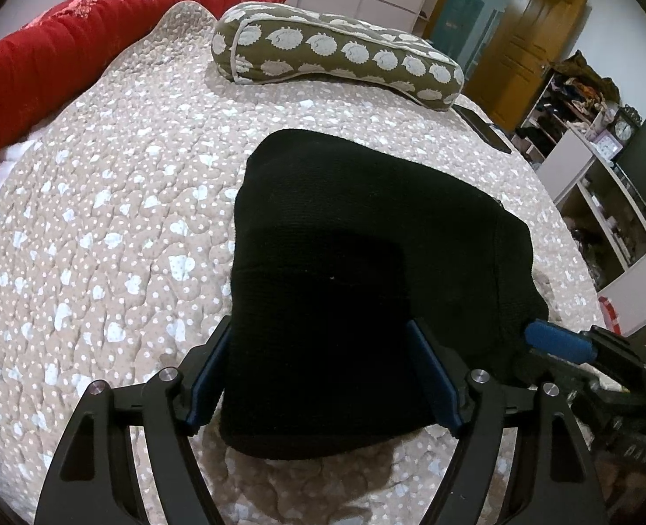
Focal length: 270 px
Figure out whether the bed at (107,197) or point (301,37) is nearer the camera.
That would be the bed at (107,197).

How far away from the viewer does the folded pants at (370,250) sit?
It's roughly 11.2 centimetres from the lens.

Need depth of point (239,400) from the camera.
About 7.7 centimetres from the camera.

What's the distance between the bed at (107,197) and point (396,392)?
Looks like 22.2 centimetres.

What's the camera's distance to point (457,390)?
Around 6.7 centimetres.

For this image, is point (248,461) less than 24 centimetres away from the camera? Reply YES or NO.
YES

